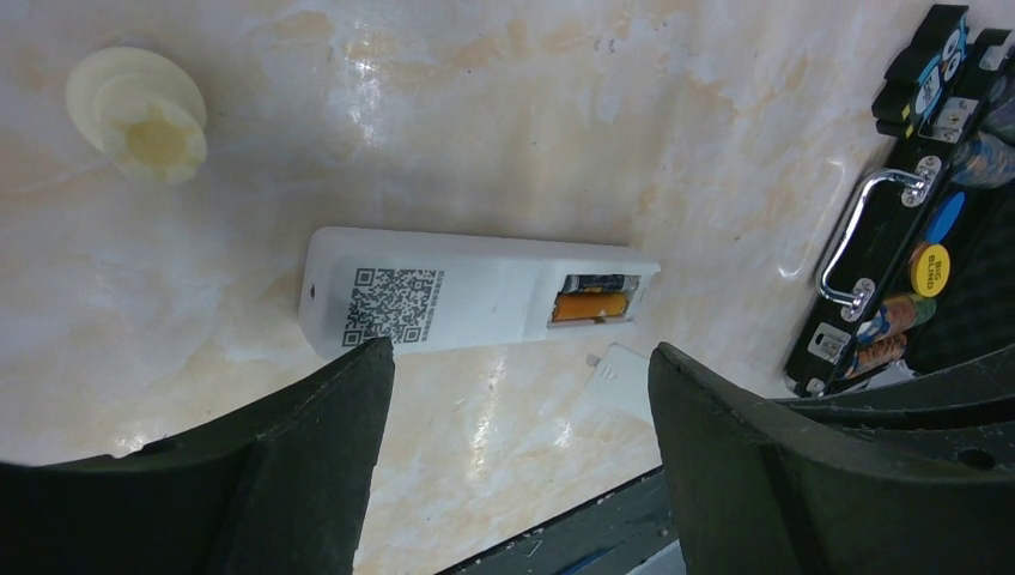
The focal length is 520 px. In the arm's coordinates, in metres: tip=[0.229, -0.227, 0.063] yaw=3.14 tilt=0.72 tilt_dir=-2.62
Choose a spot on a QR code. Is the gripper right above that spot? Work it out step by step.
QR code: pixel (393, 300)
Going straight down, the gripper lands at: (461, 310)
Offset right in the picture ≈ -0.023 m
Offset up in the picture ≈ 0.012 m
Picture right, in the arm's axes = (cos(yaw), sin(yaw)) = (cos(3.14), sin(3.14)) = (-1.000, 0.002)
Picture up, in the arm's axes = (-sin(yaw), cos(yaw)) = (-0.002, -1.000)
Move = offset right × picture right + offset up × picture up = -0.023 × (-1.000, 0.002) + 0.012 × (-0.002, -1.000) = (0.023, -0.012) m
Goal = tip + move = (0.229, -0.227) + (0.023, -0.012) = (0.252, -0.239) m
Length of the move = √(0.023² + (-0.012)²) = 0.026 m
Lined up (within 0.02 m)? 0.026 ≥ 0.02, so no
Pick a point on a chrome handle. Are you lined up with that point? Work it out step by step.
Chrome handle: pixel (855, 300)
Going straight down, the gripper lands at: (461, 310)
Offset right in the picture ≈ 0.341 m
Offset up in the picture ≈ -0.116 m
Picture right, in the arm's axes = (cos(yaw), sin(yaw)) = (cos(3.14), sin(3.14)) = (-1.000, 0.002)
Picture up, in the arm's axes = (-sin(yaw), cos(yaw)) = (-0.002, -1.000)
Move = offset right × picture right + offset up × picture up = 0.341 × (-1.000, 0.002) + (-0.116) × (-0.002, -1.000) = (-0.341, 0.117) m
Goal = tip + move = (0.229, -0.227) + (-0.341, 0.117) = (-0.112, -0.110) m
Length of the move = √((-0.341)² + 0.117²) = 0.361 m
Lined up (within 0.02 m)? 0.361 ≥ 0.02, so no
